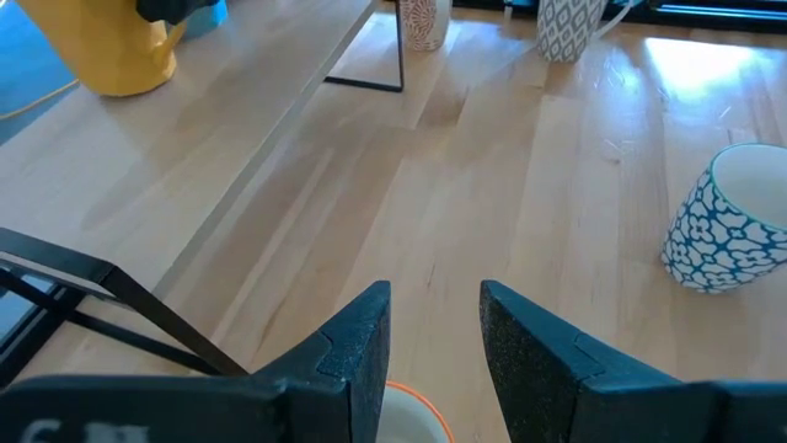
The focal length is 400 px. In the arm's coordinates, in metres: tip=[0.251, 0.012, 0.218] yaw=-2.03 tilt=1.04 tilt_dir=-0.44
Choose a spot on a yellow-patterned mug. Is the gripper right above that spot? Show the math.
Yellow-patterned mug: pixel (113, 47)
Spot straight below the gripper: (426, 418)
Error right in the image ≈ -0.214 m
Error up in the image ≈ 0.220 m
Image right, in the arm's axes = (cos(yaw), sin(yaw)) = (cos(-2.03), sin(-2.03)) = (-0.443, -0.896)
Image up, in the arm's axes = (-sin(yaw), cos(yaw)) = (0.896, -0.443)
Move = error right * image right + error up * image up = -0.214 * (-0.443, -0.896) + 0.220 * (0.896, -0.443) = (0.292, 0.094) m
Target = tip + move = (0.251, 0.012) + (0.292, 0.094) = (0.543, 0.106) m
Distance to move = sqrt(0.292^2 + 0.094^2) = 0.307 m
Lined up (within 0.02 m)? 0.307 >= 0.02, so no
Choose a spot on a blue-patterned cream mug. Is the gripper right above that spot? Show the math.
Blue-patterned cream mug: pixel (726, 241)
Spot straight below the gripper: (426, 418)
Error right in the image ≈ 0.221 m
Error up in the image ≈ 0.118 m
Image right, in the arm's axes = (cos(yaw), sin(yaw)) = (cos(-2.03), sin(-2.03)) = (-0.443, -0.896)
Image up, in the arm's axes = (-sin(yaw), cos(yaw)) = (0.896, -0.443)
Move = error right * image right + error up * image up = 0.221 * (-0.443, -0.896) + 0.118 * (0.896, -0.443) = (0.008, -0.250) m
Target = tip + move = (0.251, 0.012) + (0.008, -0.250) = (0.259, -0.238) m
Distance to move = sqrt(0.008^2 + (-0.250)^2) = 0.250 m
Lined up (within 0.02 m)? 0.250 >= 0.02, so no
